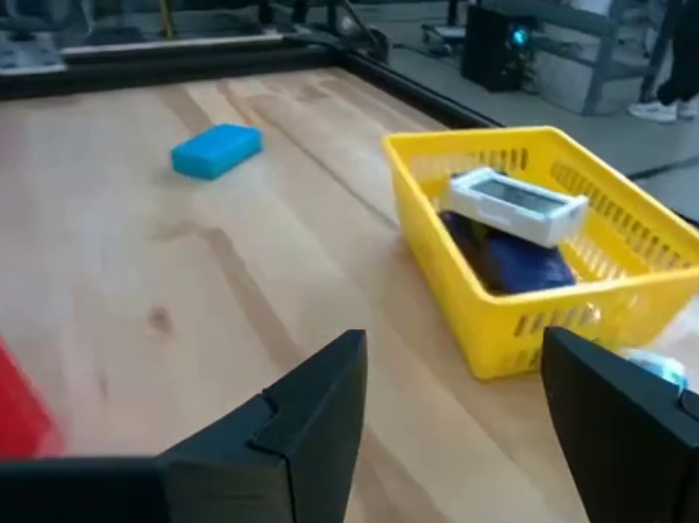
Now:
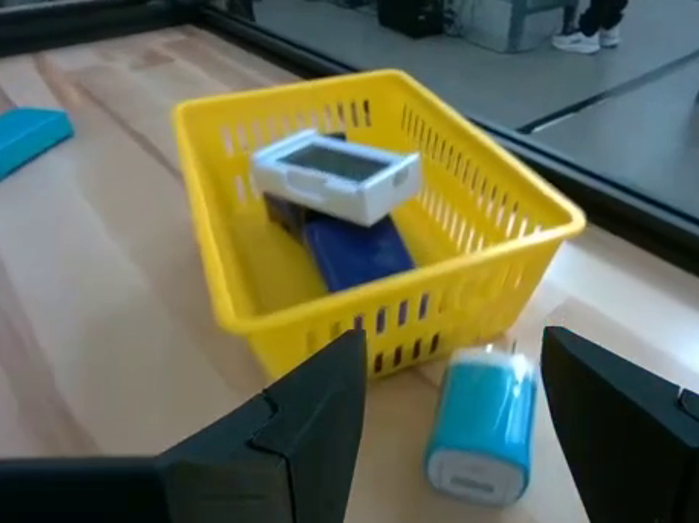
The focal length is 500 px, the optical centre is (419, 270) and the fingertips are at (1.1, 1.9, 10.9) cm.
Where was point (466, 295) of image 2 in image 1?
[619, 310]
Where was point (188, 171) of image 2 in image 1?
[401, 188]
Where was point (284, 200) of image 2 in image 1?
[474, 220]
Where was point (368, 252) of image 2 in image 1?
[540, 268]
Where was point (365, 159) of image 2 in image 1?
[542, 196]
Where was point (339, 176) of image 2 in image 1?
[523, 206]
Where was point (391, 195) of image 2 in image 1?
[566, 226]
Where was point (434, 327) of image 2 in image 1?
[592, 332]
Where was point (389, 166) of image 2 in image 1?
[567, 204]
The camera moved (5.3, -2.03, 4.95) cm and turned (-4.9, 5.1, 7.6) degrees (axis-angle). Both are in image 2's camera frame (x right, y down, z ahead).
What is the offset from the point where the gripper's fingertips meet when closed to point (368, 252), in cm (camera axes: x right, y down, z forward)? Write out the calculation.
In image 1: (540, 268)
Lens distortion: small
Without the rotation = (540, 268) rotated by (4.9, -5.1, -7.6) degrees = (490, 213)
Parallax in x = 490 - 368 = 122 px
Pixels from centre = 490 - 419 = 71 px
Depth = (focal length × move right - pixels from centre × move ahead) / parallax = (500 × 5.3 - 71 × 4.95) / 122 = (2650 - 351.45) / 122 = 2298.55 / 122 = 18.8 cm
Right of the camera = (x - centre x) × depth / focal length = (368 - 419) × 18.8 / 500 = -1.9 cm
Down from the camera = (y - centre y) × depth / focal length = (252 - 270) × 18.8 / 500 = -0.7 cm
From the fingertips = (right, down, depth) - fingertips = (-1.9, -0.7, 18.8) - (1.1, 1.9, 10.9) = (-3.0, -2.6, 7.9) cm
Is that point where the fingertips would close? no
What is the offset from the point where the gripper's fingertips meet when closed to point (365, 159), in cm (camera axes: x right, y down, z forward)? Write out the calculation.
In image 1: (542, 196)
Lens distortion: small
Without the rotation = (542, 196) rotated by (4.9, -5.1, -7.6) degrees = (484, 141)
Parallax in x = 484 - 365 = 119 px
Pixels from centre = 484 - 419 = 65 px
Depth = (focal length × move right - pixels from centre × move ahead) / parallax = (500 × 5.3 - 65 × 4.95) / 119 = (2650 - 321.75) / 119 = 2328.25 / 119 = 19.6 cm
Right of the camera = (x - centre x) × depth / focal length = (365 - 419) × 19.6 / 500 = -2.1 cm
Down from the camera = (y - centre y) × depth / focal length = (159 - 270) × 19.6 / 500 = -4.4 cm
From the fingertips = (right, down, depth) - fingertips = (-2.1, -4.4, 19.6) - (1.1, 1.9, 10.9) = (-3.2, -6.3, 8.7) cm
Is that point where the fingertips would close? no
